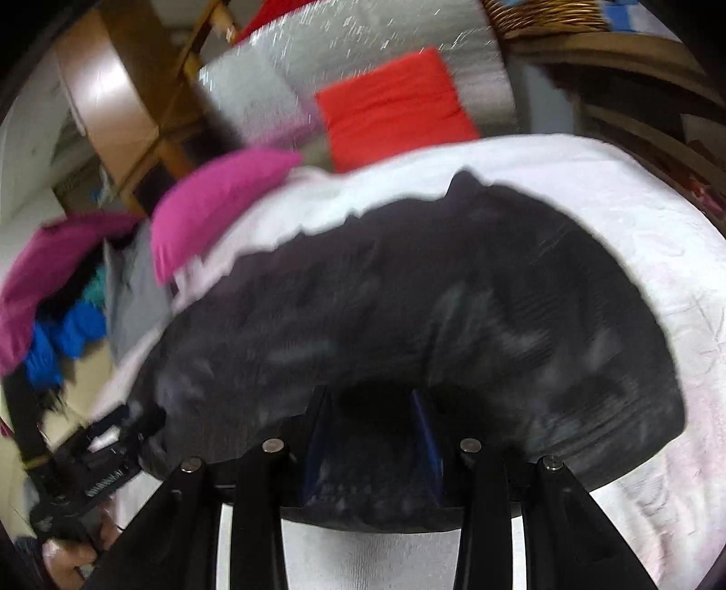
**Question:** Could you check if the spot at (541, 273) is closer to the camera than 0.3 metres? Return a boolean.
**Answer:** True

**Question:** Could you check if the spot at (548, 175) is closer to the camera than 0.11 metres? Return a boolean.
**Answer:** False

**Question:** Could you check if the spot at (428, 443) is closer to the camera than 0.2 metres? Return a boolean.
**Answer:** True

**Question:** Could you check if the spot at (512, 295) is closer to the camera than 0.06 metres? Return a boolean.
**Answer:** False

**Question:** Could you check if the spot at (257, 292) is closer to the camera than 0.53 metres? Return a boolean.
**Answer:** True

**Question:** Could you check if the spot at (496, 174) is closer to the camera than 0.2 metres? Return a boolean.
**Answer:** False

